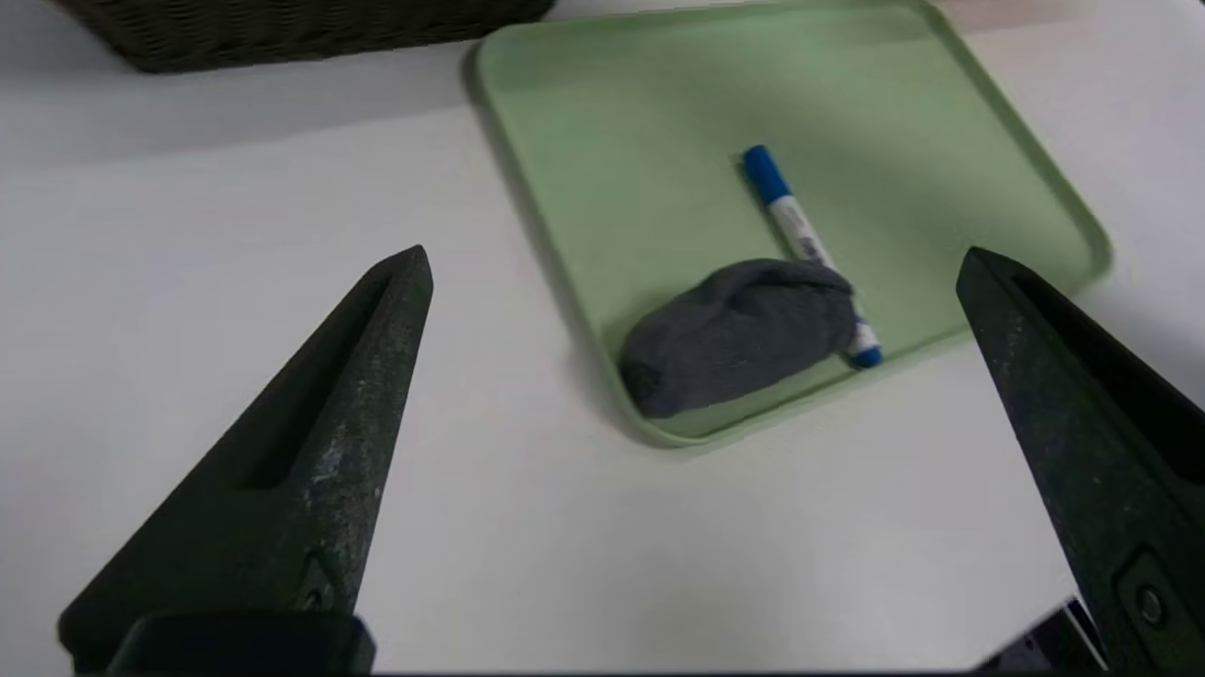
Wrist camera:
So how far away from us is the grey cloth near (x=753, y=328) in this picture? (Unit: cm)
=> Looks like 32.6 centimetres.
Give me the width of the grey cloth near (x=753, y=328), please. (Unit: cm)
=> Looks like 5.7 centimetres.
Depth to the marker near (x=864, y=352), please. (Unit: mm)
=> Roughly 378 millimetres from the viewpoint.
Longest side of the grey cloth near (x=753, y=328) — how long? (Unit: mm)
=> I'd put the grey cloth near (x=753, y=328) at 121 millimetres.
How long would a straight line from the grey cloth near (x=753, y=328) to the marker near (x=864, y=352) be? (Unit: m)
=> I'd say 0.088 metres.
